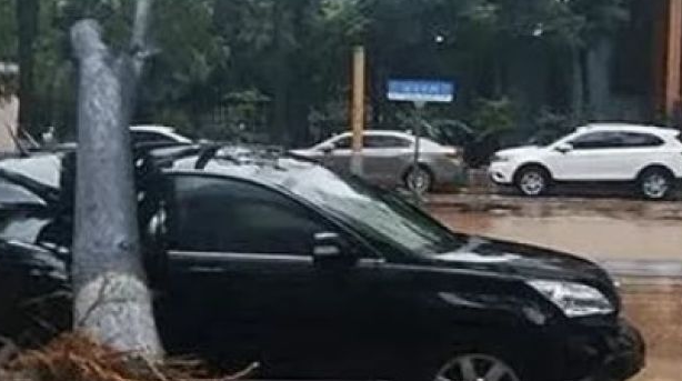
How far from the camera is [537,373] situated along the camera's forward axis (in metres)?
8.57

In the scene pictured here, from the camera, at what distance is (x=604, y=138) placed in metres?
34.8

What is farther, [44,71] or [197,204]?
[44,71]

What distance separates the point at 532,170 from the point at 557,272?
26192mm

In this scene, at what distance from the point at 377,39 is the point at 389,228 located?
106 feet

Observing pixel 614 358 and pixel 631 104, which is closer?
pixel 614 358

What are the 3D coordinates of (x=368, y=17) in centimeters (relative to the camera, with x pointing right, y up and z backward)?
(62, 398, -4046)

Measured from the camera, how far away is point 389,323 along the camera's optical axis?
863 centimetres

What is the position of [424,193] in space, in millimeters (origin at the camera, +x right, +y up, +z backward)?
(1621, -65, -34126)

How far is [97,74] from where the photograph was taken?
8.35 metres

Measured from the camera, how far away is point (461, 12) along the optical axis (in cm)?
3977

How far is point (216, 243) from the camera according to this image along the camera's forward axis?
889 cm

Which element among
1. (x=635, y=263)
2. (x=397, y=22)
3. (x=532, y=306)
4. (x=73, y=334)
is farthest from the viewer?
(x=397, y=22)

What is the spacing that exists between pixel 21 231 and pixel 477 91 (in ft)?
112

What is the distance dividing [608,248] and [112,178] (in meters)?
14.5

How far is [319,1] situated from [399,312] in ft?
108

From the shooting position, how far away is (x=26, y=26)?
30535 millimetres

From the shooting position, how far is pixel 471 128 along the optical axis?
4152cm

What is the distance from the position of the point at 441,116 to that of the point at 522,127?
2.01 m

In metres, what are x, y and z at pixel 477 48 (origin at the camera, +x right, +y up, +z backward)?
(3.18, 3.32, -41.28)

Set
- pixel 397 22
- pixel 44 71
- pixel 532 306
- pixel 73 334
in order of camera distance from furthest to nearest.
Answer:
1. pixel 397 22
2. pixel 44 71
3. pixel 532 306
4. pixel 73 334

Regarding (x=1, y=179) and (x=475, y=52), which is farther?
(x=475, y=52)

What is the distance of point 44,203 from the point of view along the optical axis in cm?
921
